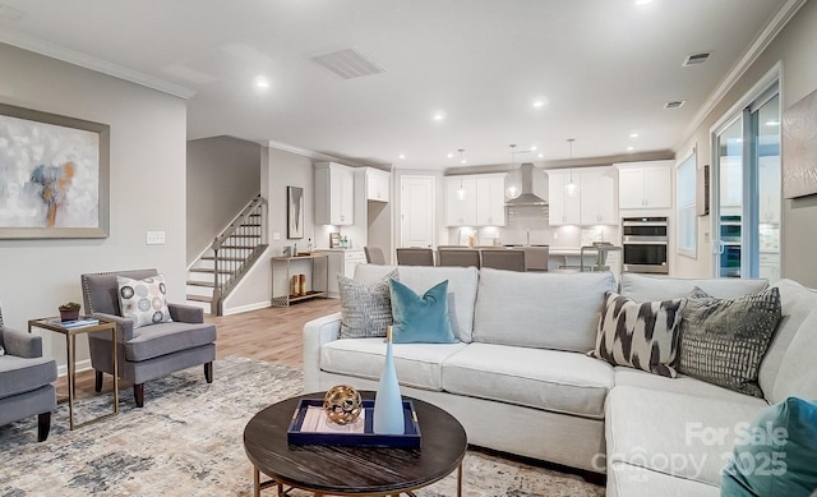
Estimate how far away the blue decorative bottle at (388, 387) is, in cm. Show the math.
Edge pixels: (389, 326), (388, 434)
True size ~ 38.3 cm
Size in the image = sqrt((389 - 388)**2 + (434 - 326)**2) = 108 px
Focal length ~ 420 px
Distance = focal length * true size / size in the image = 420 * 38.3 / 108 = 148.9 cm
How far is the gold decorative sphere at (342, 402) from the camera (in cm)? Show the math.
Edge pixels: (342, 384), (342, 425)
True size ~ 15.0 cm
Size in the image = 425 - 384 = 41 px
Distance = focal length * true size / size in the image = 420 * 15.0 / 41 = 153.7 cm
